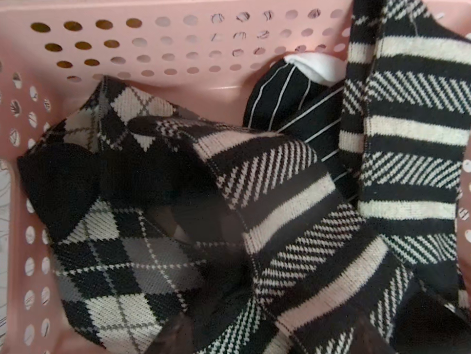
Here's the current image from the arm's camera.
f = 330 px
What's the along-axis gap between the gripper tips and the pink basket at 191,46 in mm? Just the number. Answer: 145
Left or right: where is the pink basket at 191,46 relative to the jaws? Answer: left
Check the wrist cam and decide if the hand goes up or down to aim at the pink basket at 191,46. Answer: up
